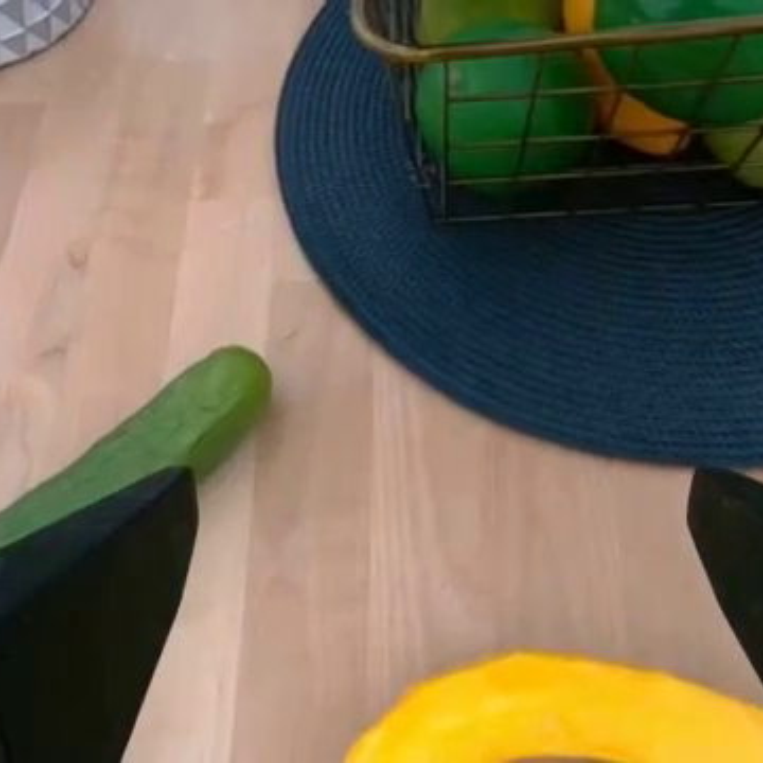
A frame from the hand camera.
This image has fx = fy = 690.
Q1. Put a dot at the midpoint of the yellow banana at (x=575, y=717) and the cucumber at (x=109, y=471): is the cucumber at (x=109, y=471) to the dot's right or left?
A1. Left.

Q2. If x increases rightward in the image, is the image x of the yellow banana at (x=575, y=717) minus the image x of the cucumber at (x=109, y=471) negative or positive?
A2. Positive.

